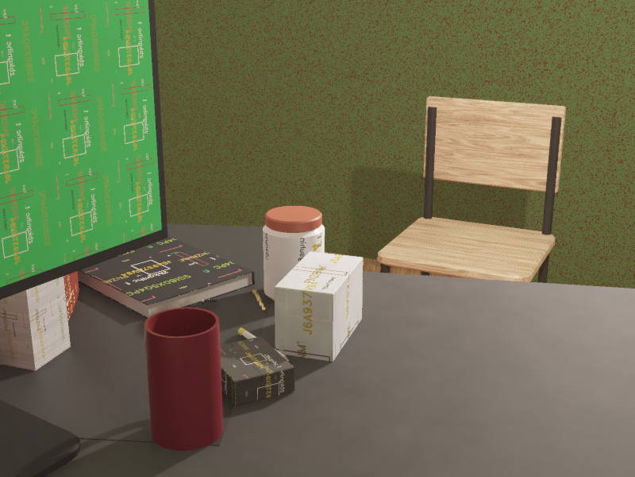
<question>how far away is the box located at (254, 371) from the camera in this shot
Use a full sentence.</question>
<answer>In this image, the depth of the box located at (254, 371) is roughly 87.7 cm.</answer>
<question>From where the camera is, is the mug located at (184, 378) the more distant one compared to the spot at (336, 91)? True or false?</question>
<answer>False.</answer>
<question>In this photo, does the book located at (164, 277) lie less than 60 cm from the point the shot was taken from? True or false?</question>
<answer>False.</answer>
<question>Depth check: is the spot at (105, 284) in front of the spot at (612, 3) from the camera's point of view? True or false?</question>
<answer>True.</answer>
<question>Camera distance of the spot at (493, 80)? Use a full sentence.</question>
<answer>Judging by eye, the spot at (493, 80) is 333.1 cm from the camera.</answer>
